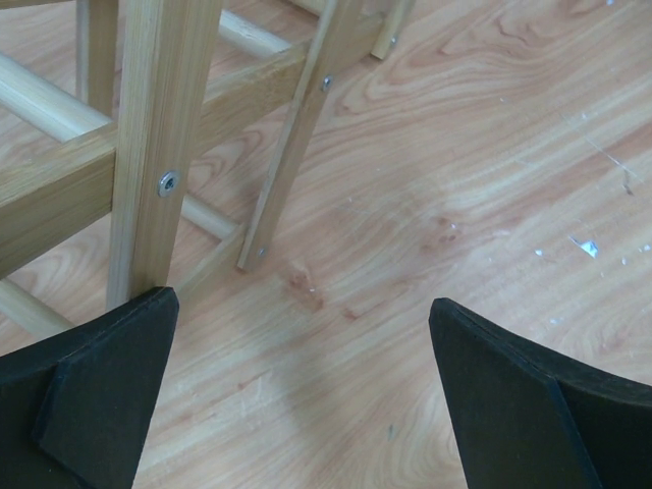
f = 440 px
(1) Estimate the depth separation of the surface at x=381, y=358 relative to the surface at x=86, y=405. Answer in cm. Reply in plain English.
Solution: Something like 16.6 cm.
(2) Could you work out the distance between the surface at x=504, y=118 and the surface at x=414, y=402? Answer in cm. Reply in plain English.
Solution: roughly 17.9 cm
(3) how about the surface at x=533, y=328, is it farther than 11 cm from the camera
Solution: Yes.
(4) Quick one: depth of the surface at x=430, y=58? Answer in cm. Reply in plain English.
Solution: 28.2 cm, roughly.
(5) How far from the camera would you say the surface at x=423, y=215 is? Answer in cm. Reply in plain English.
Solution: Approximately 26.7 cm.
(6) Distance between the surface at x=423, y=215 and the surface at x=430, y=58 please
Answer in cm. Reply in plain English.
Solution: Best guess: 10.2 cm.
